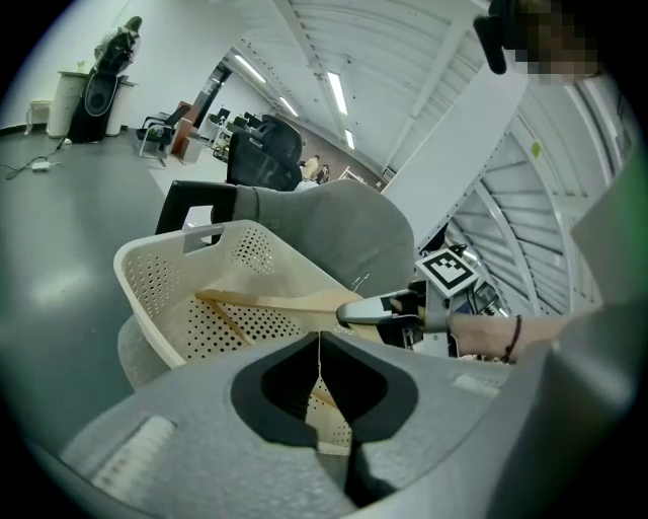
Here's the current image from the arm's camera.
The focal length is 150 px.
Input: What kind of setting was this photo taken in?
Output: It was taken indoors, in a large room with a smooth gray floor and a white ceiling.
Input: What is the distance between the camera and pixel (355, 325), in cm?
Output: 19.6 cm.
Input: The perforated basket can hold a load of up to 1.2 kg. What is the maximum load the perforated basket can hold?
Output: 1.2 kg
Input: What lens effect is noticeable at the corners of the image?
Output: Fisheye distortion with dark corners
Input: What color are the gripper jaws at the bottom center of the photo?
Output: Black
